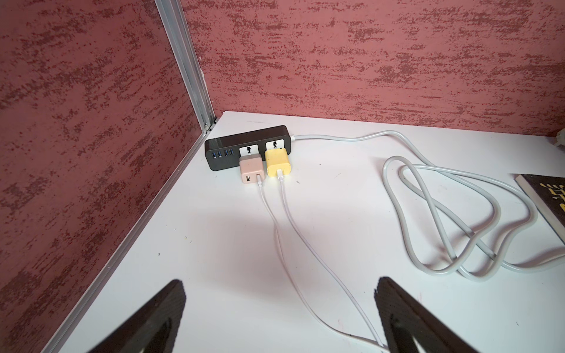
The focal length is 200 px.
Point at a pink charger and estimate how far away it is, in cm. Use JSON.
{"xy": [251, 169], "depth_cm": 34.1}
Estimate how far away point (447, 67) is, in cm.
35.6
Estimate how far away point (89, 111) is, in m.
0.272
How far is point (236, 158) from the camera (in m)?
0.368
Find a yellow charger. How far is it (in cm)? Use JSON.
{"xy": [277, 163], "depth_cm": 34.7}
